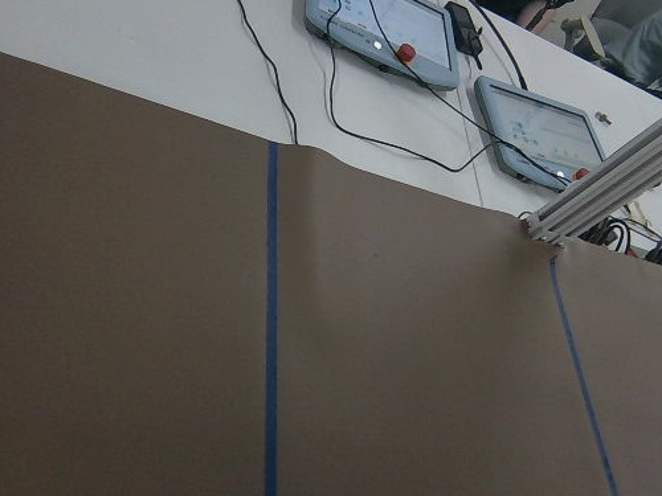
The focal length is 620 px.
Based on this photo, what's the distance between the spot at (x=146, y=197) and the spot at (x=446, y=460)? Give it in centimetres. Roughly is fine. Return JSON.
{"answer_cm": 37}
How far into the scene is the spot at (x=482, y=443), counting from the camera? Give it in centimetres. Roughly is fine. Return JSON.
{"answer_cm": 60}
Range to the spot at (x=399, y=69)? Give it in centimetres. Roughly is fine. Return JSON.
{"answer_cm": 100}
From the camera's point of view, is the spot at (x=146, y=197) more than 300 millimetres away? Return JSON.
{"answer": true}
